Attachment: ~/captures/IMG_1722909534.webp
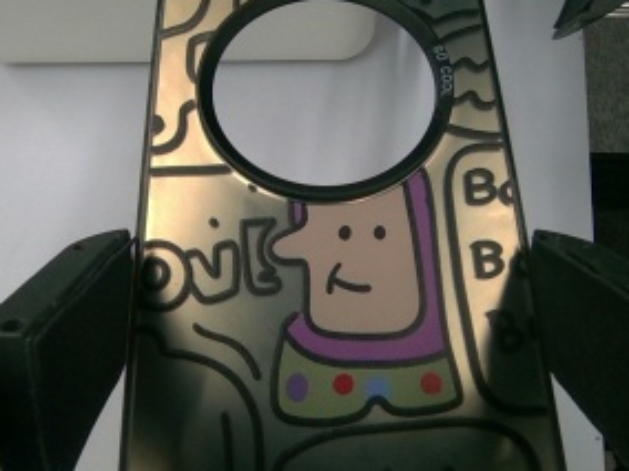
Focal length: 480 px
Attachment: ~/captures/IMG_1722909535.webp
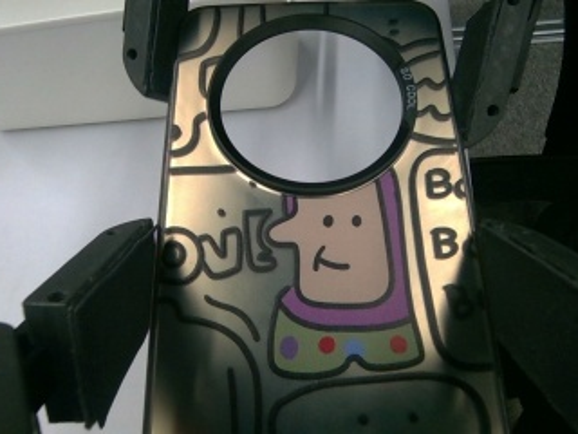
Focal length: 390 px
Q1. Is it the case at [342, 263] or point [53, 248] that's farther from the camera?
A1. Point [53, 248] lies farther out.

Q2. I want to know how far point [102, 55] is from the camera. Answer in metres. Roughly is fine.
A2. 0.24 meters, roughly.

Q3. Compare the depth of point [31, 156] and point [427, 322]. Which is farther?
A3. The more distant is point [31, 156].

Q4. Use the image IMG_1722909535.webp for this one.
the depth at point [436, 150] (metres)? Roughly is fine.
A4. Around 0.09 meters.

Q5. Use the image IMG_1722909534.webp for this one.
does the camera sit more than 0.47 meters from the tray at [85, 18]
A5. No

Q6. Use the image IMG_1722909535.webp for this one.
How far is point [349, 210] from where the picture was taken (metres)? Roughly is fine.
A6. Approximately 0.09 meters.

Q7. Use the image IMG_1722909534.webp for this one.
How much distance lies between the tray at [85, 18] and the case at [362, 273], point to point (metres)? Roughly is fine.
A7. Approximately 0.26 meters.

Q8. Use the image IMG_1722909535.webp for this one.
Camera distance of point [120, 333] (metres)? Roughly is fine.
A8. Somewhere near 0.07 meters.

